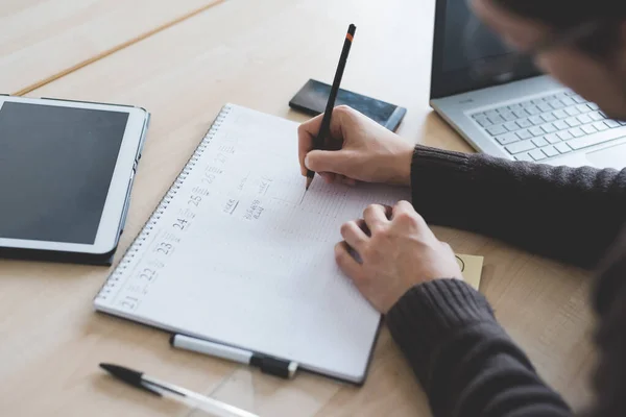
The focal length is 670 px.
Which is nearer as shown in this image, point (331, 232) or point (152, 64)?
point (331, 232)

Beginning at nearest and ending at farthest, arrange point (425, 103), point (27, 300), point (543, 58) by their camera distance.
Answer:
point (543, 58) < point (27, 300) < point (425, 103)

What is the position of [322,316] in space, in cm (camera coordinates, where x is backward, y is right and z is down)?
(-73, 1, 12)

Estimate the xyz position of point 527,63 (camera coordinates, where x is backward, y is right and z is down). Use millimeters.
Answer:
(-1044, 335, -227)

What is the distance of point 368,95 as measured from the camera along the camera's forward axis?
108cm

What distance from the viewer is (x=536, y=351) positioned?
2.37 ft

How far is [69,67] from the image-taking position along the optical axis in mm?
1078

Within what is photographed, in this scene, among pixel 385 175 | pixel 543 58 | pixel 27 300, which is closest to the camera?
pixel 543 58

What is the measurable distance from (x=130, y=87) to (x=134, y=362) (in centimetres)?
51

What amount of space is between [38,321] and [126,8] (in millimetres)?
685

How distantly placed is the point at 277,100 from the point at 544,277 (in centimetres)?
49

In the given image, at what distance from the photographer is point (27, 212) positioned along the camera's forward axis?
814mm

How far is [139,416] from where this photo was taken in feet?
2.14

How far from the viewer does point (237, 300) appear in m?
0.74

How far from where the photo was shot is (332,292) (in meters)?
0.76

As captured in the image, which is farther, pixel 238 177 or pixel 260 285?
pixel 238 177

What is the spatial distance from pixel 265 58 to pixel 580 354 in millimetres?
688

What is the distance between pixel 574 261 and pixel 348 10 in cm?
67

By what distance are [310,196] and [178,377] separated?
30 cm

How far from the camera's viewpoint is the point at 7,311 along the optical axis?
744 mm

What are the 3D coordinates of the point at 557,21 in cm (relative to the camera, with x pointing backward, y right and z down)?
(-49, 18, -14)

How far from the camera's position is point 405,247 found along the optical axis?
0.77m

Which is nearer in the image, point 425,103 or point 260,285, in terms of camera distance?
point 260,285
